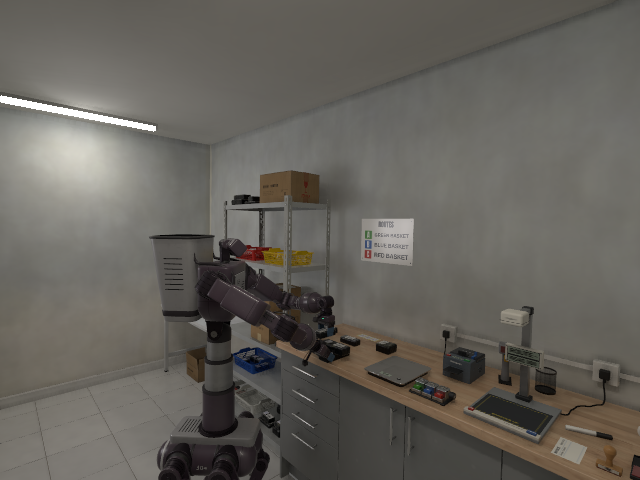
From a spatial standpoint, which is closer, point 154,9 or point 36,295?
point 154,9

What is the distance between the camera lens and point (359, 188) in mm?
2475

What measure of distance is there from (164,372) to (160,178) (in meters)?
2.139

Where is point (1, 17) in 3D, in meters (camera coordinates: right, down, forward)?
(-1.508, -1.053, 1.634)

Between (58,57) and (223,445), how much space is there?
2.354 meters

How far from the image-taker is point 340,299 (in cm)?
263.0

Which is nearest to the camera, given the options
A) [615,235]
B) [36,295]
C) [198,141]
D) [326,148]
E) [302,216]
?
[615,235]

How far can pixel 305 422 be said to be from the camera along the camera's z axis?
1.983 m

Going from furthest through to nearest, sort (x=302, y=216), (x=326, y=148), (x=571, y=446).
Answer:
(x=302, y=216), (x=326, y=148), (x=571, y=446)

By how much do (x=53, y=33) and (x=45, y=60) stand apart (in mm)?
409

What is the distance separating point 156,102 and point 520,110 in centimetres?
256.1

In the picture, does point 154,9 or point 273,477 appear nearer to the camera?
point 154,9

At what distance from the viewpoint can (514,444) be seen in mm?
1179

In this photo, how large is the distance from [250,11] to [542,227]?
1.685 meters

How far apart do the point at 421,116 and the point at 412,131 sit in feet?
0.326

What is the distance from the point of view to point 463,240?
6.325 ft

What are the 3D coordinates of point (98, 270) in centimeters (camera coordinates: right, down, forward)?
(-221.8, 30.5, 345.6)

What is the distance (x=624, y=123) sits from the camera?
56.17 inches

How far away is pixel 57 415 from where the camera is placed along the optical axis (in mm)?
2918

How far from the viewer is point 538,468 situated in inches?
45.74

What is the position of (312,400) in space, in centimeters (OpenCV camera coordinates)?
(-4.2, 90.4, 194.4)

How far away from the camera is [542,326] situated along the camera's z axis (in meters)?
1.653
